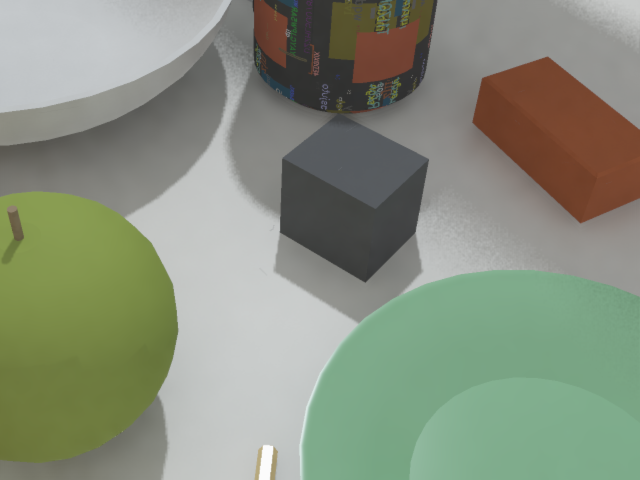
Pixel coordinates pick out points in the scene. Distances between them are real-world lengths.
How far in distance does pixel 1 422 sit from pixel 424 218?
0.181m

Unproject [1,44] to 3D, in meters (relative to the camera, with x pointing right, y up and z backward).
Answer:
(-0.143, 0.088, -0.412)

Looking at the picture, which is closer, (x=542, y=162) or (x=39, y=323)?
(x=39, y=323)

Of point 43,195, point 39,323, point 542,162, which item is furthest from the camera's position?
point 542,162

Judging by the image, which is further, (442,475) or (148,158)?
(148,158)

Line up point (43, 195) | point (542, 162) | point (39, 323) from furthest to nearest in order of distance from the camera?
1. point (542, 162)
2. point (43, 195)
3. point (39, 323)

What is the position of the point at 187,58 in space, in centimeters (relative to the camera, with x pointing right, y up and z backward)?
(-5.0, 6.9, -34.8)

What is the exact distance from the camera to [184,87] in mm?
404

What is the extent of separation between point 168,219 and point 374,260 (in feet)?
0.264

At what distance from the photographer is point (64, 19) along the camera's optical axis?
0.429 metres

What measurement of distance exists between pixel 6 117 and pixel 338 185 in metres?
0.116

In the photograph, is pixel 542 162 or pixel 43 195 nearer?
pixel 43 195

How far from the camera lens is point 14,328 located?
0.739 ft

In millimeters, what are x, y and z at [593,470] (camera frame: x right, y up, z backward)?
(82, -69, -276)

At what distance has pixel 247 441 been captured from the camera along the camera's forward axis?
28.1 cm

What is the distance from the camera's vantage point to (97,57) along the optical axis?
40.9 centimetres

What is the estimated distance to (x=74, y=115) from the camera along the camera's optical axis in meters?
0.326

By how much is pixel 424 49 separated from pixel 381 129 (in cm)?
3.9

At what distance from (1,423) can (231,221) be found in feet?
0.445

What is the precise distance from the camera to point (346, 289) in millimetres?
326

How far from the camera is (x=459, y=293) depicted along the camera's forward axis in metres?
0.303

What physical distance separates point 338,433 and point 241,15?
24.9cm

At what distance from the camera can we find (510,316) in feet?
0.997
